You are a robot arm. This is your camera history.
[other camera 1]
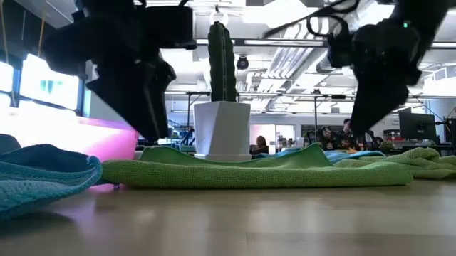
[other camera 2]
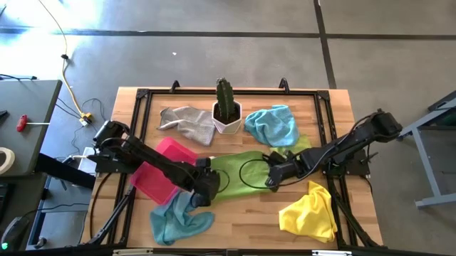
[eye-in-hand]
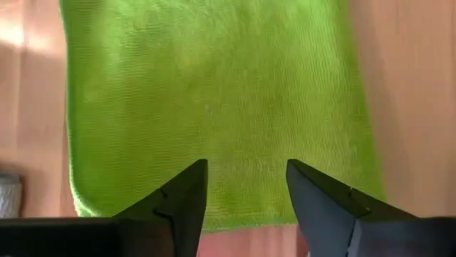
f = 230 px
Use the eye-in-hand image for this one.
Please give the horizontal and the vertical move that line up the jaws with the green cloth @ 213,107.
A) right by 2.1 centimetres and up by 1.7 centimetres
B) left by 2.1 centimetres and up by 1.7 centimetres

B

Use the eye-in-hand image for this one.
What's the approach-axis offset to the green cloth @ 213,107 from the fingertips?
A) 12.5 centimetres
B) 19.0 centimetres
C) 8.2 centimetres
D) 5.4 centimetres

D

